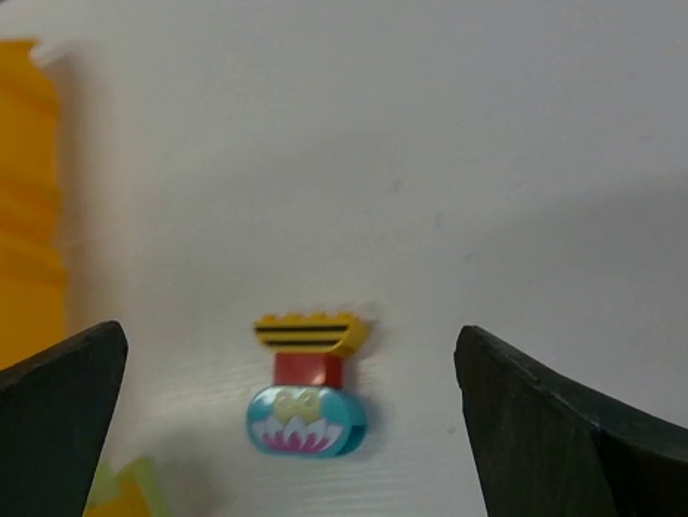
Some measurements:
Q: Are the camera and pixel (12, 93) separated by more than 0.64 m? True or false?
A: False
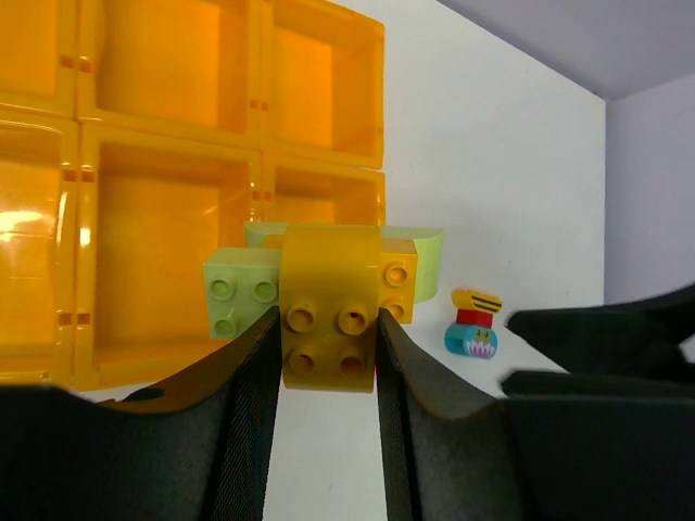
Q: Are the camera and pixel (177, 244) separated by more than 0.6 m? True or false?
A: False
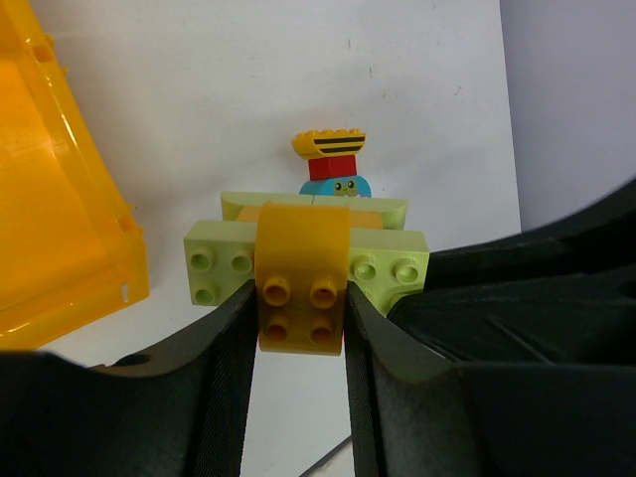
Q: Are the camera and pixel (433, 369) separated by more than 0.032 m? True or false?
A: True
